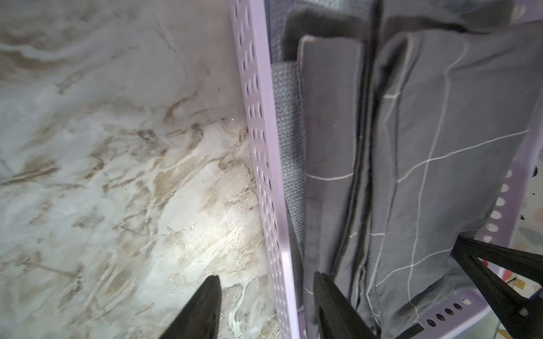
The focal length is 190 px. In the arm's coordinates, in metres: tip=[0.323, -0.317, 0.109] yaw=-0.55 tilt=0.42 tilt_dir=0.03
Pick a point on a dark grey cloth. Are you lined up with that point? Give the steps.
Dark grey cloth: pixel (459, 93)
Where the gripper would land: (235, 207)
Offset right in the picture ≈ 0.115 m
Offset up in the picture ≈ 0.087 m
Picture right, in the arm's axes = (cos(yaw), sin(yaw)) = (cos(-0.55), sin(-0.55)) = (0.853, -0.523)
Picture up, in the arm's axes = (-sin(yaw), cos(yaw)) = (0.523, 0.853)
Move = offset right × picture right + offset up × picture up = 0.115 × (0.853, -0.523) + 0.087 × (0.523, 0.853) = (0.144, 0.014) m
Goal = tip + move = (0.323, -0.317) + (0.144, 0.014) = (0.467, -0.303) m
Length of the move = √(0.144² + 0.014²) = 0.145 m
Lined up (within 0.02 m)? 0.145 ≥ 0.02, so no
